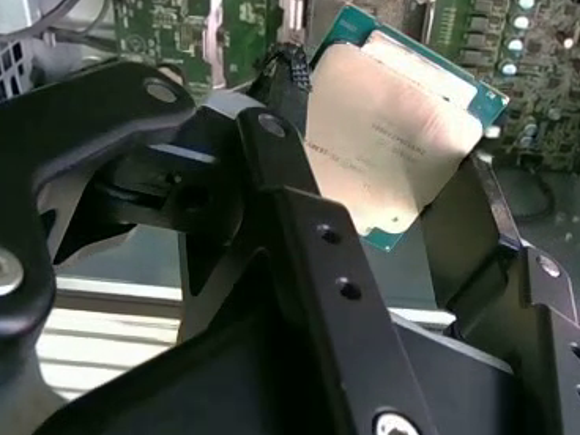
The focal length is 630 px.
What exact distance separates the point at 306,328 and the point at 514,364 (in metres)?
0.04

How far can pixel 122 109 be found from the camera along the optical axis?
0.10 meters

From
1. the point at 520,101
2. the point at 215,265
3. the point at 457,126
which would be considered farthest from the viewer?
the point at 520,101

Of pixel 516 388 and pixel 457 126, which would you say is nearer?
pixel 516 388

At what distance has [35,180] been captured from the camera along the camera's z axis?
0.266 feet

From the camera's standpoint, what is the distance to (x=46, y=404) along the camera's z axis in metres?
0.07

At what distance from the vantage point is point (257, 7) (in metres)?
0.36

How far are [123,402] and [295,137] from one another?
63mm

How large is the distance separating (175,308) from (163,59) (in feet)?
0.54

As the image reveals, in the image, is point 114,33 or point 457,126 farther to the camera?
point 114,33

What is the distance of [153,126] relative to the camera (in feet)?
0.33

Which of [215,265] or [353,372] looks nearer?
[353,372]

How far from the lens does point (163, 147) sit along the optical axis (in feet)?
0.34

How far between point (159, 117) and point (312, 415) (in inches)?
2.20

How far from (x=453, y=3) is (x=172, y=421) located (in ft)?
1.08

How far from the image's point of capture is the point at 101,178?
104 mm

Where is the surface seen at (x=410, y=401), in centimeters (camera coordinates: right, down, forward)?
(1.3, 2.0, 6.9)

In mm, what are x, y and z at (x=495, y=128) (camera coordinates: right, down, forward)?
(125, -54, 370)

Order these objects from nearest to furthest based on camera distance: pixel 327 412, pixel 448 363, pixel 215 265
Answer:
pixel 327 412 < pixel 448 363 < pixel 215 265

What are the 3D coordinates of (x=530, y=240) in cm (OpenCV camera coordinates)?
(13.6, 1.3, 34.5)

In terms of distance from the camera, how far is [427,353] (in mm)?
89

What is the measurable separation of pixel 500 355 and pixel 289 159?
0.159ft

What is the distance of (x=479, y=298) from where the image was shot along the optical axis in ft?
0.41
